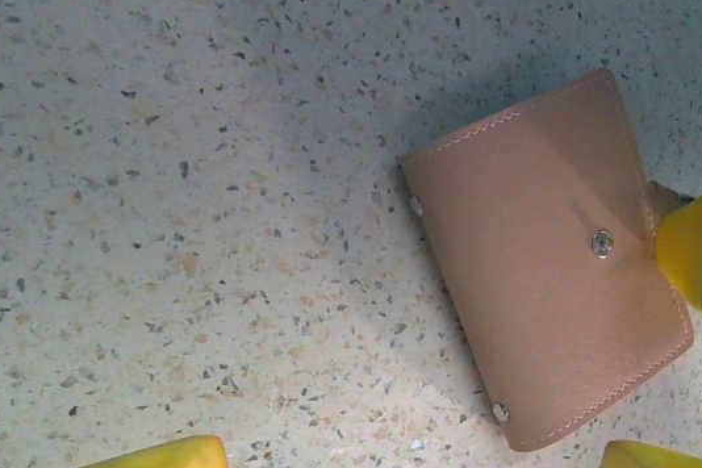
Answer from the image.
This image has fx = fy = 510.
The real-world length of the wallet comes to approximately 105mm.
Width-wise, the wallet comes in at 75mm.
